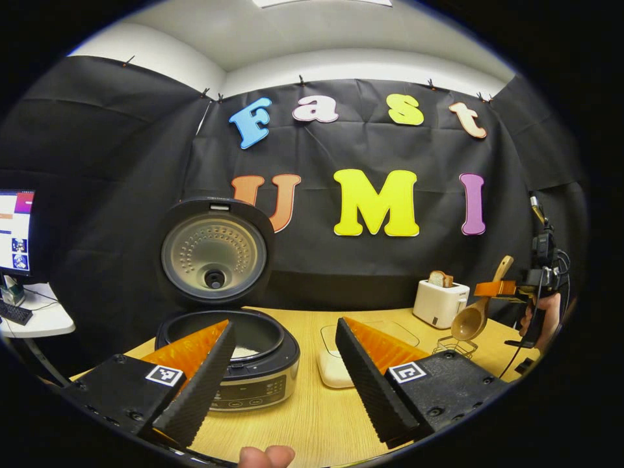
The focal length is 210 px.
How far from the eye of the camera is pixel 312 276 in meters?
0.749

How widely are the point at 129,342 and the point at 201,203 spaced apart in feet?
2.940

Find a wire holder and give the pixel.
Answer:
(456, 345)

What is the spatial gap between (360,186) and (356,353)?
717 millimetres

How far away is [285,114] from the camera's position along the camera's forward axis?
0.823 meters

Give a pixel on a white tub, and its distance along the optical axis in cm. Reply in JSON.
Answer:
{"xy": [336, 369], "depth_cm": 29.3}

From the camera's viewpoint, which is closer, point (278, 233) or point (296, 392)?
point (296, 392)

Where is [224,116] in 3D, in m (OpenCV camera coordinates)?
(-0.441, -0.715, 0.865)

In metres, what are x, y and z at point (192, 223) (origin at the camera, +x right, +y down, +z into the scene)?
(-0.183, -0.019, 0.281)

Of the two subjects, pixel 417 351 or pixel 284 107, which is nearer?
pixel 417 351

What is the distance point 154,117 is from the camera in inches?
23.51

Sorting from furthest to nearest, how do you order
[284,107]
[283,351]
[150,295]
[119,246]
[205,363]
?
[284,107] > [150,295] > [119,246] > [283,351] > [205,363]

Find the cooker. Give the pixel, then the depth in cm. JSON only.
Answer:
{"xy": [237, 364], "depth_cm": 18.7}

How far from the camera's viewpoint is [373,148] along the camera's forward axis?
73.9cm

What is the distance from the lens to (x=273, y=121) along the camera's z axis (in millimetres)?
829

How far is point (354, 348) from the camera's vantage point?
103mm

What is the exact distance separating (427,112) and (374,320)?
1.015 metres

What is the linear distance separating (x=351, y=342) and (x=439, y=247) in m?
0.725

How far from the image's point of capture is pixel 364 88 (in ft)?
2.466

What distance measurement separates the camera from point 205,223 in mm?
293
